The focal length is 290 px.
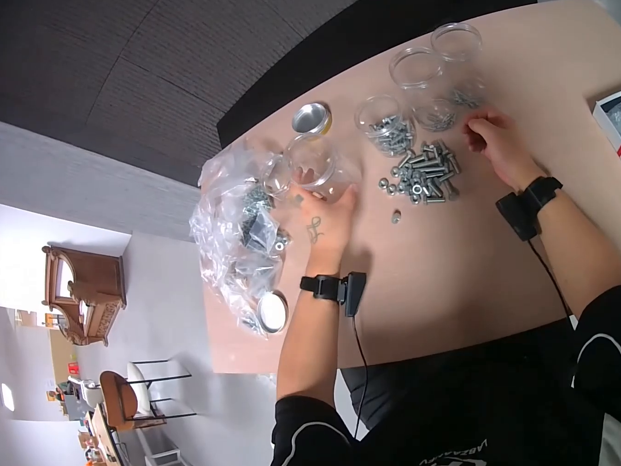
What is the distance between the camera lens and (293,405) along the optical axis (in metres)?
0.36

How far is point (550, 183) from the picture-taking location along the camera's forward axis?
278 millimetres

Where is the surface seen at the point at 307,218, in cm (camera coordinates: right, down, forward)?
(-0.4, -2.3, 45.0)

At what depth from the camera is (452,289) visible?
387 mm

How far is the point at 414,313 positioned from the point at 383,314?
0.06m

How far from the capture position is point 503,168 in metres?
0.33

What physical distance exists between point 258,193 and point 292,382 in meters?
0.43

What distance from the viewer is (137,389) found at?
1807mm

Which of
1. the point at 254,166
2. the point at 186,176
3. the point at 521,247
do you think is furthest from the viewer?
the point at 186,176

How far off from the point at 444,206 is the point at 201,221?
60.3 cm

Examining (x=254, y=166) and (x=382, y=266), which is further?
(x=254, y=166)

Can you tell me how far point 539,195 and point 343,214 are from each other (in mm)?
296

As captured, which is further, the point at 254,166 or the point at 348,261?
the point at 254,166

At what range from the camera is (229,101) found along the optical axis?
144.5 centimetres

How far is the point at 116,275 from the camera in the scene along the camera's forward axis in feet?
11.63

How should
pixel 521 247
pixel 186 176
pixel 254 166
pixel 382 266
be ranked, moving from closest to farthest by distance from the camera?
pixel 521 247, pixel 382 266, pixel 254 166, pixel 186 176

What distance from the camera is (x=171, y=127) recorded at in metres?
1.39

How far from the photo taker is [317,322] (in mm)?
404

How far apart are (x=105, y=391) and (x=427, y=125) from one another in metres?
2.53

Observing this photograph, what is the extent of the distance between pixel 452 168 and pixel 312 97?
0.40m

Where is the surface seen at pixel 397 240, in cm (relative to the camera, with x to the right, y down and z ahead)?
(14.6, 1.2, 46.2)

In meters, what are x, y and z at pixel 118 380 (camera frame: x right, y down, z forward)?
(-1.522, 1.078, 1.590)
